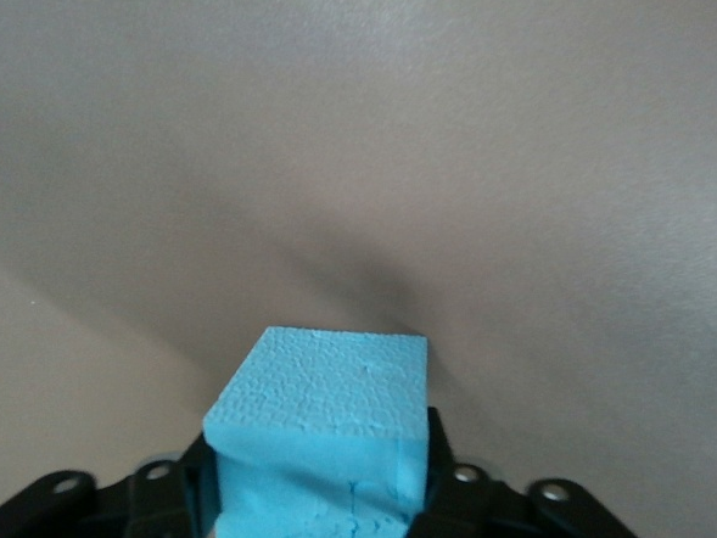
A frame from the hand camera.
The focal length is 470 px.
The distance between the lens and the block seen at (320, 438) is 0.12 metres.
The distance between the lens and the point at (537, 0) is 0.13 metres.
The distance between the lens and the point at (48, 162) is 0.18 metres.
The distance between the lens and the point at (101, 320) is 0.19 metres.
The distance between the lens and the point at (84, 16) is 0.16 metres.
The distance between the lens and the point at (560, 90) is 0.14 metres.
